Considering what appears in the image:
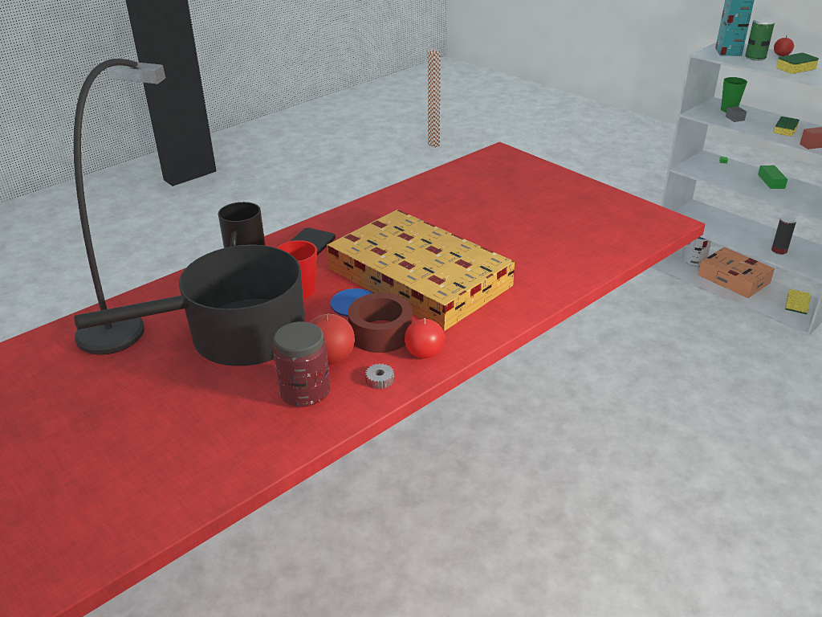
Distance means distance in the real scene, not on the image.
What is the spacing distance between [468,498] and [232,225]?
109.6 cm

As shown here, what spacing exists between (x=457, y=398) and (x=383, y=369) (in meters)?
1.292

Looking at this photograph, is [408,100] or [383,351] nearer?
[383,351]

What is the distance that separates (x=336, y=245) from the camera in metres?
1.515

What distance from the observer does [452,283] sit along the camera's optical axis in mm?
1401

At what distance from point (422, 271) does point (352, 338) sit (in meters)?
0.221

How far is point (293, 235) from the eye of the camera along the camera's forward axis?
65.29 inches

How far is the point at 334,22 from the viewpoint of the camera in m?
4.617

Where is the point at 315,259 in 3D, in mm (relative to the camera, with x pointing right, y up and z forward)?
(-173, 88, 1436)

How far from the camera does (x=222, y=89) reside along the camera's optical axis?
4.280 metres

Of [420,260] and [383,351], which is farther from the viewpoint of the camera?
[420,260]

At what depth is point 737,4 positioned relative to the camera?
256.0 centimetres

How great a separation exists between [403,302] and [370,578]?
3.044 feet

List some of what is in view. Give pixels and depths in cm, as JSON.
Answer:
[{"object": "box", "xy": [421, 267], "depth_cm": 144.7}, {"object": "gear", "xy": [380, 376], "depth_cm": 125.7}]

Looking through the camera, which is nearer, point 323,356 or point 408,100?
point 323,356

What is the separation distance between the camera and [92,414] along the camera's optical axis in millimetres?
1216

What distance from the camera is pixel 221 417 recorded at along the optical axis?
1.207 m

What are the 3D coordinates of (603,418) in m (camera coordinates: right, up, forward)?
(0.592, -0.337, 2.450)
